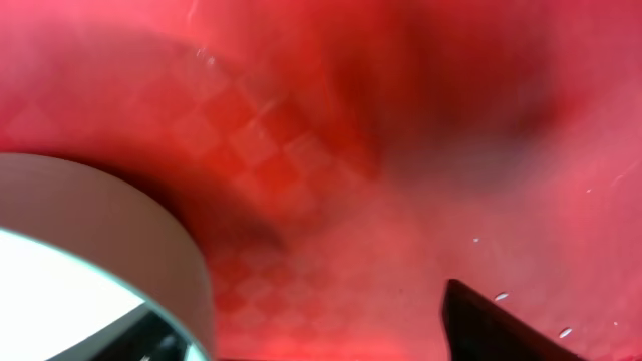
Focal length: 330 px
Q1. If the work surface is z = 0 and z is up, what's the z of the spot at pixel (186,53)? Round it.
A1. roughly 0in

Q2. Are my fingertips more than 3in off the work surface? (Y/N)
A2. N

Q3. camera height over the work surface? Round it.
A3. roughly 4in

